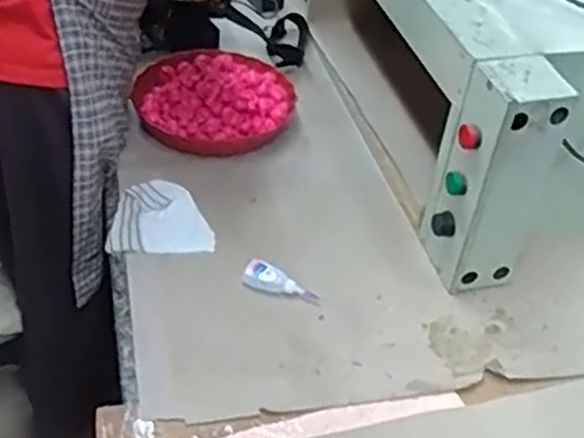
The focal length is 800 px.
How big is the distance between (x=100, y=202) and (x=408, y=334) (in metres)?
0.443

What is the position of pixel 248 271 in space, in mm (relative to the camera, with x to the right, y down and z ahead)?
(-54, 64, 977)

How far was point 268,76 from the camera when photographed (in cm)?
126.8

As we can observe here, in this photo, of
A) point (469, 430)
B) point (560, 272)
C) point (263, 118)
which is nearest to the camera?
point (469, 430)

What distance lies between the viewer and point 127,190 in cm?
109.6

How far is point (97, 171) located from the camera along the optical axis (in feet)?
3.418

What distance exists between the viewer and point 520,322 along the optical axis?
0.975m

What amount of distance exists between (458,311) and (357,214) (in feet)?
0.667

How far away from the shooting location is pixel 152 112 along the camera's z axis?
118.1 centimetres

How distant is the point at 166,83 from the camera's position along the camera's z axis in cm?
124.0

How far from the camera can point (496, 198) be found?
90.6cm

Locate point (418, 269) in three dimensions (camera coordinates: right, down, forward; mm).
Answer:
(162, 64, 1040)

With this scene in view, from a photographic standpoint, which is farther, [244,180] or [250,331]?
[244,180]

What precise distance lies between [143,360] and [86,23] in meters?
0.418

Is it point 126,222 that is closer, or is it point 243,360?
point 243,360

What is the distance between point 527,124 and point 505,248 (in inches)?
7.58

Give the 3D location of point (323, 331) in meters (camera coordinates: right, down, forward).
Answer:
(0.036, 0.131, 0.941)

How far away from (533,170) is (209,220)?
0.405m

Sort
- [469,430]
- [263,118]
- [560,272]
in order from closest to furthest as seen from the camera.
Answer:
1. [469,430]
2. [560,272]
3. [263,118]

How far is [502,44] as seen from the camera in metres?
0.898

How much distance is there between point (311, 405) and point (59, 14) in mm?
536

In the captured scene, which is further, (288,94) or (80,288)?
(288,94)

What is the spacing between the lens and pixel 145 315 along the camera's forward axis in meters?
0.941
